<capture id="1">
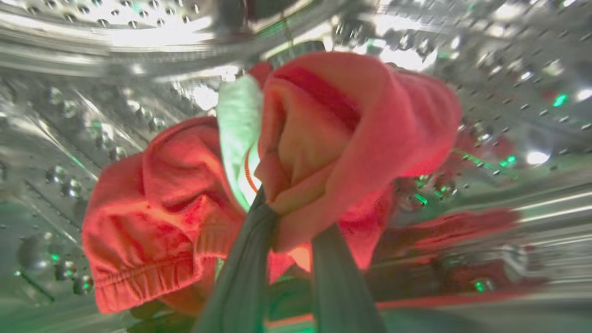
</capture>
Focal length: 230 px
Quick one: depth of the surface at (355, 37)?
9.6 inches
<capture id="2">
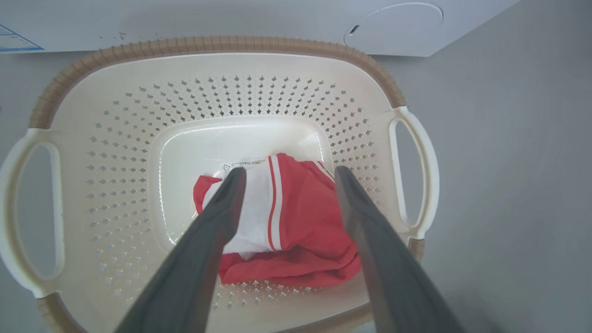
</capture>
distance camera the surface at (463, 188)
15.4 inches
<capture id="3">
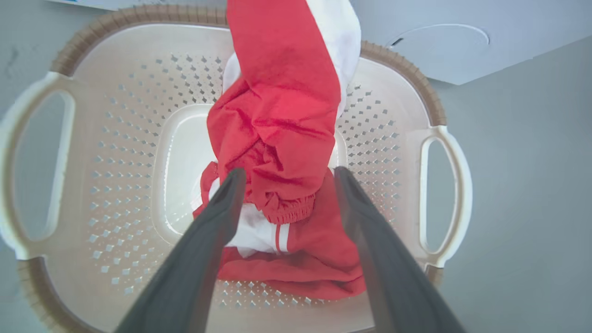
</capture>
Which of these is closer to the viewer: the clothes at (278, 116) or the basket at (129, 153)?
the clothes
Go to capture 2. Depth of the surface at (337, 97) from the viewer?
9.9 inches
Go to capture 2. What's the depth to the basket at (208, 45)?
6.9 inches
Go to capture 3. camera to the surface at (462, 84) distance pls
12.7 inches
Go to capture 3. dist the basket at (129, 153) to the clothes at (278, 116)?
6.0 inches
